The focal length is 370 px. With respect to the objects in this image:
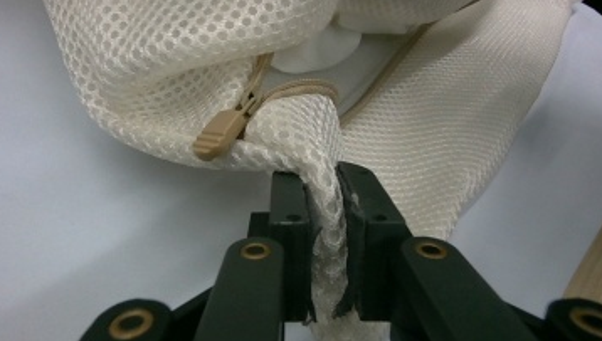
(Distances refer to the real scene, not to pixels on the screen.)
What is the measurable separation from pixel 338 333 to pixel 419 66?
0.156m

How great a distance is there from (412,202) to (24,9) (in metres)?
0.203

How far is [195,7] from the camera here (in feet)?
0.308

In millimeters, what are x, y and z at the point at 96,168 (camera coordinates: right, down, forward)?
(-80, -1, 139)

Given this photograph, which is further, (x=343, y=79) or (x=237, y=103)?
(x=343, y=79)

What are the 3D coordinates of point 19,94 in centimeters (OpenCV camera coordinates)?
(-11.8, -3.2, 14.8)

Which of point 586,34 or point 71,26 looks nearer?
point 71,26

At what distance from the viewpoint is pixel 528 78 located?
0.714 feet

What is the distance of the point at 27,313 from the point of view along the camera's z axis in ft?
0.360

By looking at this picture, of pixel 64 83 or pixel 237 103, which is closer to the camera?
pixel 237 103

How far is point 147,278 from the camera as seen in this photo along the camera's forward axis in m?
0.124

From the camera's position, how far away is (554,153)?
0.215 metres

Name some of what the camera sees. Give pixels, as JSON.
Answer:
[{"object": "mesh bag", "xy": [187, 42]}]

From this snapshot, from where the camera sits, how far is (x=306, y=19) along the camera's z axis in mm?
107

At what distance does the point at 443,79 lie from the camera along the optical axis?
0.645 ft

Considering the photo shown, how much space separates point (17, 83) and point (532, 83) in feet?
0.873

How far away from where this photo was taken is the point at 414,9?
0.571ft

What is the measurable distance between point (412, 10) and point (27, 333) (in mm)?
197
